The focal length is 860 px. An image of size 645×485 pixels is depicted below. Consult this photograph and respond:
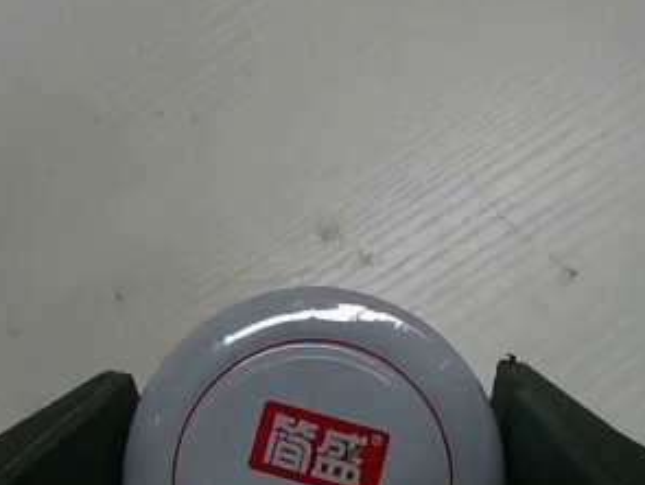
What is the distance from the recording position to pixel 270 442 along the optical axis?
12.9 cm

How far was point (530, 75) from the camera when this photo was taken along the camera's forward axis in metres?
0.24

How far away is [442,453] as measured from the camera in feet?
0.42

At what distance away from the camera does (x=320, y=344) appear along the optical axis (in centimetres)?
13.1

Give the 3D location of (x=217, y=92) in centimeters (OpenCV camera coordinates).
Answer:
(-3.0, -4.3, 25.0)

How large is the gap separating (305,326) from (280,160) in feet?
0.38

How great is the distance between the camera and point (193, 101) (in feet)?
0.82

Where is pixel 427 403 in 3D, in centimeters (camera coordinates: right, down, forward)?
(1.6, 2.4, 12.9)

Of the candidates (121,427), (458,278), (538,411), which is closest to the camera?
(538,411)

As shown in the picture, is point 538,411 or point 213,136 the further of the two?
point 213,136

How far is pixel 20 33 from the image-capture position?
259mm

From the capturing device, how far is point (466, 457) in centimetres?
12.8

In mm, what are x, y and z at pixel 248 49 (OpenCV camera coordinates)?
(-21, -56, 252)

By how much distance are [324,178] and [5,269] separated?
9.4cm

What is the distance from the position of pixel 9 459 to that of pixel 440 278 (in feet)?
0.49

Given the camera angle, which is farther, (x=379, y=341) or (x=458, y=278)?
(x=458, y=278)

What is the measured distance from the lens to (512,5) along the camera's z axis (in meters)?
0.25

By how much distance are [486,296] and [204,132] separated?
0.301ft

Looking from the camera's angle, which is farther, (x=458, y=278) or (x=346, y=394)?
(x=458, y=278)

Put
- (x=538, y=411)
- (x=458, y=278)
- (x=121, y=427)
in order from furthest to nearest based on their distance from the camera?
(x=458, y=278) → (x=121, y=427) → (x=538, y=411)

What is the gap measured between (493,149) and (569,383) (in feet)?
0.22

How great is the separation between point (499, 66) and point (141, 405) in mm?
154

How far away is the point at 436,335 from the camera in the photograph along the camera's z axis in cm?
13.6
